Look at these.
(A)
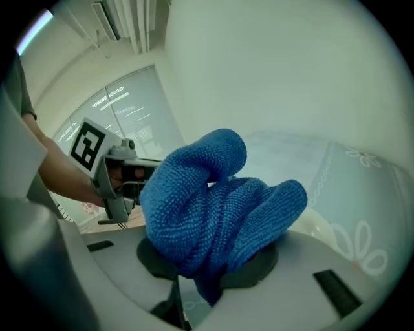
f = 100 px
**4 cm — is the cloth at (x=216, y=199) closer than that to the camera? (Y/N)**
N

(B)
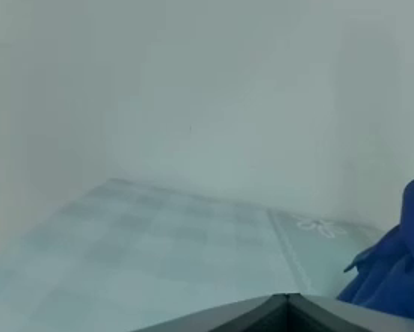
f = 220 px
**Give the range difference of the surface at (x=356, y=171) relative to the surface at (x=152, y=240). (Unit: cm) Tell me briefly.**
Roughly 16.5 cm farther from the camera.

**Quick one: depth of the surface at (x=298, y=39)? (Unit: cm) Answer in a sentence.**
I'd say 49.9 cm.

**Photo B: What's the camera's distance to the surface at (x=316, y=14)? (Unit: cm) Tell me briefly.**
Estimated at 48.0 cm.

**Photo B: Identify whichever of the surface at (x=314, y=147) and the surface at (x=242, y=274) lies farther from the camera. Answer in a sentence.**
The surface at (x=314, y=147) is farther.

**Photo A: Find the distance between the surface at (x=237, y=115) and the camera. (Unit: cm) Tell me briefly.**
Close to 68.0 cm.

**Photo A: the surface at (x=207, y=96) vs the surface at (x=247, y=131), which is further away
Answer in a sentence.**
The surface at (x=207, y=96) sits farther back.

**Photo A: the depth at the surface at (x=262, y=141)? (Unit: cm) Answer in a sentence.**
That's 41.5 cm.

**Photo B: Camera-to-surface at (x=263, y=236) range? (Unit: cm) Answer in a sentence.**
It's roughly 42.3 cm from the lens.

